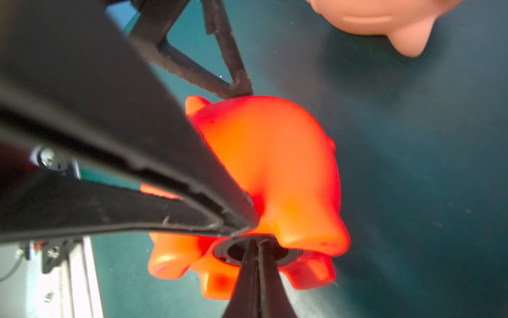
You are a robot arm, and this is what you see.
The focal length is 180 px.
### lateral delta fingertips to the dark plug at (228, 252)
Estimate: 1.3 cm left.

